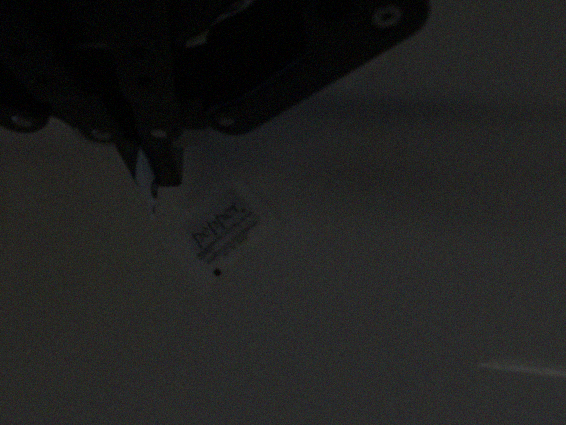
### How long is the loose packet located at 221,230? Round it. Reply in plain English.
About 0.04m.

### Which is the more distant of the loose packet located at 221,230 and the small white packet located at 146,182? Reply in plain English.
Farther: the loose packet

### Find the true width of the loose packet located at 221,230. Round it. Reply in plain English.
Somewhere near 0.03m.

